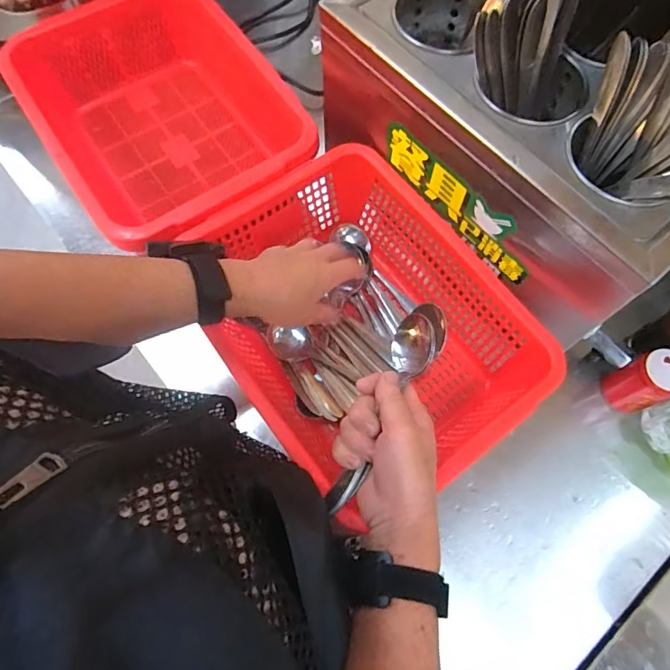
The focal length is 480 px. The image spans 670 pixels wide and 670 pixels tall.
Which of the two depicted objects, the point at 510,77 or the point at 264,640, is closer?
the point at 264,640

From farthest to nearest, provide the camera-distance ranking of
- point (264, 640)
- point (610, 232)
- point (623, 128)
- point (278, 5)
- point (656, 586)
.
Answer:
point (278, 5), point (656, 586), point (623, 128), point (610, 232), point (264, 640)

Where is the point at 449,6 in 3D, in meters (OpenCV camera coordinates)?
(0.118, -0.339, 0.491)

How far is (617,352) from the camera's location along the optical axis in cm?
50.4

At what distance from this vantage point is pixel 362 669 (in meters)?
0.304

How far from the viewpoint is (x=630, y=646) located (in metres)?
0.452

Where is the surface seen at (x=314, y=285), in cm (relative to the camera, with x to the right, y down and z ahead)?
(-1.8, -4.6, 44.9)

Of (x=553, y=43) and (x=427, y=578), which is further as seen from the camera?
(x=553, y=43)

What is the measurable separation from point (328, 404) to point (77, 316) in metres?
0.269

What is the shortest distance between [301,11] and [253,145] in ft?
0.956

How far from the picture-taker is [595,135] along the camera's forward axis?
42.0cm

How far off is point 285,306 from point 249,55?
381mm

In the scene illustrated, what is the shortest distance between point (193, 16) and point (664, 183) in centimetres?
58.9

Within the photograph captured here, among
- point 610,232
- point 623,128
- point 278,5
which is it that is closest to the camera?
point 610,232

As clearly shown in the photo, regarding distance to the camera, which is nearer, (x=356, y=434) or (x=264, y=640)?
(x=264, y=640)

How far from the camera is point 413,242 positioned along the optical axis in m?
0.547

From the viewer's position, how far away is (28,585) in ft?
0.486

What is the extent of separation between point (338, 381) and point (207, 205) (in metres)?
0.233

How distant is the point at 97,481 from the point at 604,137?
466mm

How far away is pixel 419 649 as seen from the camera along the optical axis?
0.308 meters

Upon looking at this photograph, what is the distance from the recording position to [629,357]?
502 mm

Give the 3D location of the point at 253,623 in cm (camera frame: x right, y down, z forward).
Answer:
(-3.0, 10.6, 17.8)

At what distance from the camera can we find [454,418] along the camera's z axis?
0.517m
